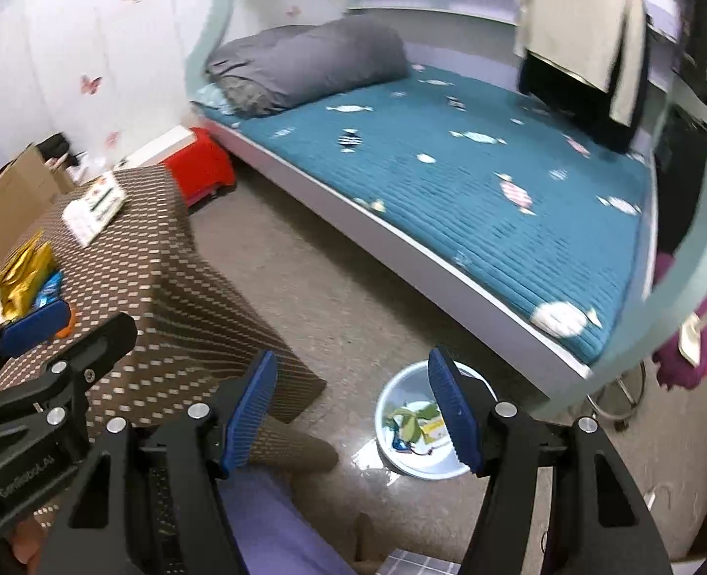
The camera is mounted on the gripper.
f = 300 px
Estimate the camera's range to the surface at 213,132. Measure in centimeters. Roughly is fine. 125
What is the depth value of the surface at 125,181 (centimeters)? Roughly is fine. 30
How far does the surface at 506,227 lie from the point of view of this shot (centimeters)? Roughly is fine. 56
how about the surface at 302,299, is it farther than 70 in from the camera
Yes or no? no
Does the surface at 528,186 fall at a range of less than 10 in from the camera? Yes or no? no
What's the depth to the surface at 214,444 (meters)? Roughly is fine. 0.07
